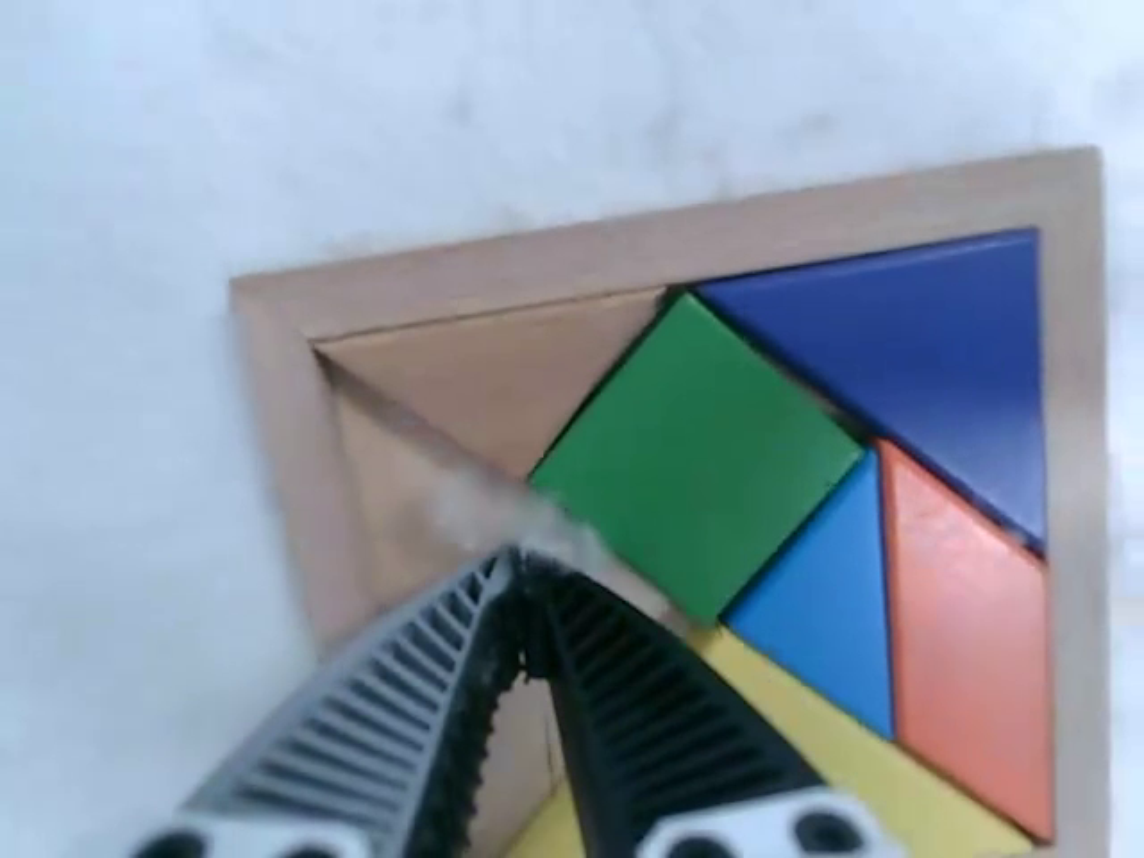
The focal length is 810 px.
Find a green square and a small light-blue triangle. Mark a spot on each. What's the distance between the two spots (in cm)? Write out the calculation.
Green square: at (698, 458), depth ≈ 10.7 cm
Small light-blue triangle: at (823, 601), depth ≈ 11.4 cm
Offset in the image plane ≈ 2.7 cm
Depth offset = 11.4 - 10.7 = 0.7 cm
Straight-line distance = √(offset in the image plane² + depth offset²) = √(2.7² + 0.7²) = 2.8 cm
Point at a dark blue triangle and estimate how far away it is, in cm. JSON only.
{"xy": [912, 338], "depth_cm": 10.4}
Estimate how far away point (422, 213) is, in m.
0.105
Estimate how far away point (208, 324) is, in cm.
10.8
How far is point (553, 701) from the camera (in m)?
0.110
